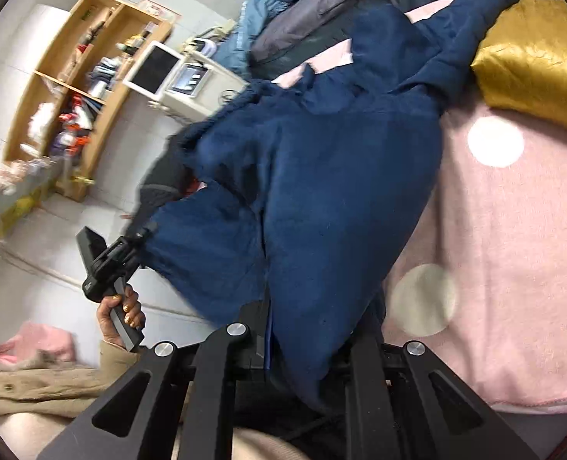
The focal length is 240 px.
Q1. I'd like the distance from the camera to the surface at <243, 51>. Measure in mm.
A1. Approximately 1159 millimetres

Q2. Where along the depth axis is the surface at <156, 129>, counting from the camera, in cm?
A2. Approximately 147.2 centimetres

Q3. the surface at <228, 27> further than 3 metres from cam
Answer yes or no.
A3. No

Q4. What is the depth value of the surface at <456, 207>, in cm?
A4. Approximately 18.7 centimetres

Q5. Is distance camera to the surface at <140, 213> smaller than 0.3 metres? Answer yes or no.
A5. No

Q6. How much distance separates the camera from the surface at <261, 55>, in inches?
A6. Approximately 45.1 inches

